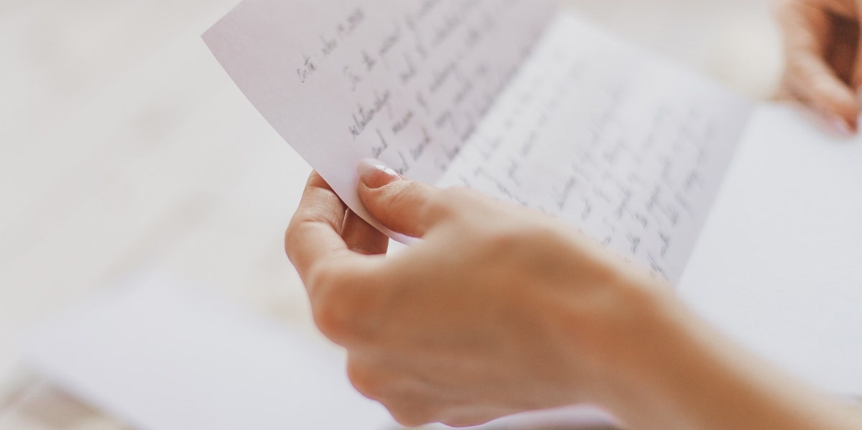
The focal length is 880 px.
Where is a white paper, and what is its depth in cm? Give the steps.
Pixel: (494, 120)
Edge pixels: (205, 39), (723, 168)
Span in pixels = √((723 − 205)² + (168 − 39)²) = 534 px
True span ≈ 18.5 cm
Distance from the camera = focal length × true span ÷ span in pixels = 880 × 18.5 ÷ 534 = 30.5 cm
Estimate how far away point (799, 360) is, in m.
0.27
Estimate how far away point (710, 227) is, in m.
0.31
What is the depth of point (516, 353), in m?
0.22
